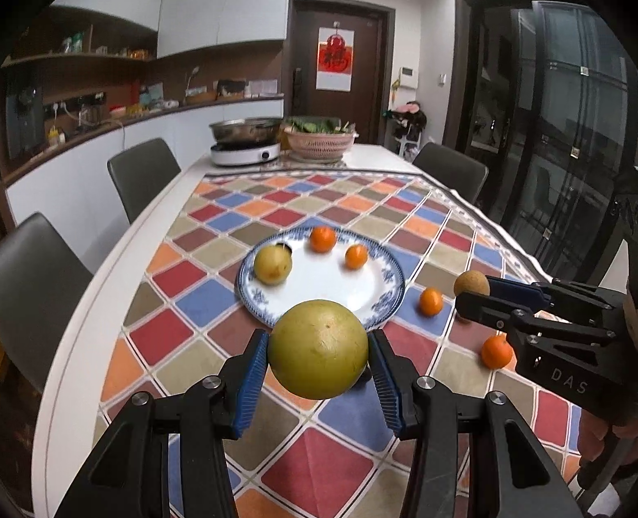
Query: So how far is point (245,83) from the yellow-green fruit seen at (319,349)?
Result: 2236 mm
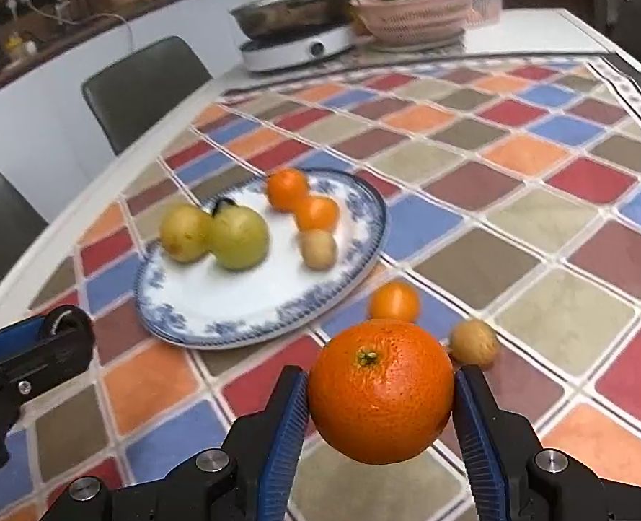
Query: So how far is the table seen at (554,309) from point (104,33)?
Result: 1480 mm
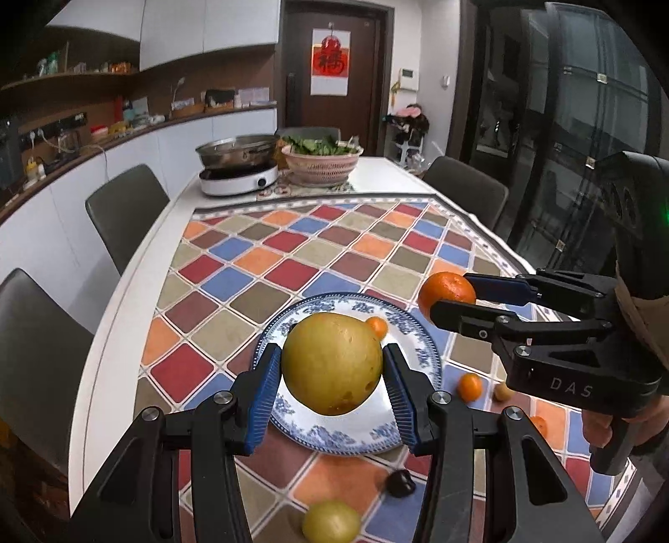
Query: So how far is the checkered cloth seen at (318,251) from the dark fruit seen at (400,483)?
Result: 386 mm
